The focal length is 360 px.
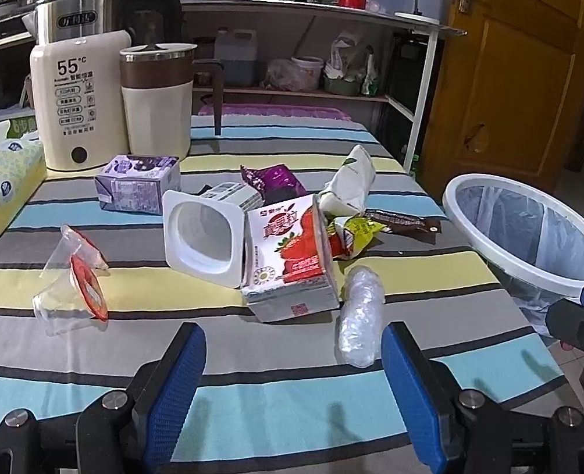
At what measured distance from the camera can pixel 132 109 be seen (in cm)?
35.2

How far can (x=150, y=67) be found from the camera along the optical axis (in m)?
0.328

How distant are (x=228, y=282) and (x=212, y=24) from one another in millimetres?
1294

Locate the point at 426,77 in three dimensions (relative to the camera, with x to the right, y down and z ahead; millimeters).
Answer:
(430, -510, 1007)

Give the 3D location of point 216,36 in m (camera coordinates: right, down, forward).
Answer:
(-0.281, -0.742, 1.155)

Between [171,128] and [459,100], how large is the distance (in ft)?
3.885

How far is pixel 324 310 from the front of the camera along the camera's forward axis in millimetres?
238

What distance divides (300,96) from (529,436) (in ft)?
4.582

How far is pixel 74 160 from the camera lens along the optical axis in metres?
0.372

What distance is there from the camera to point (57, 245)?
0.869ft

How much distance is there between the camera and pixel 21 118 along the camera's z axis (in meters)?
0.920

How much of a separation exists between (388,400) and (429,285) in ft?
0.376

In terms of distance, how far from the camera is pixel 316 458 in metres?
0.152

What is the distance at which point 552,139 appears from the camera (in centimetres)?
128.2

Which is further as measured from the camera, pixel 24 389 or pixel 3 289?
pixel 3 289

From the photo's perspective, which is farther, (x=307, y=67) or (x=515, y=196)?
(x=307, y=67)

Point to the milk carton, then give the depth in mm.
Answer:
[292, 262], 210 mm

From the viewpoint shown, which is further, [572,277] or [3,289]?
[572,277]
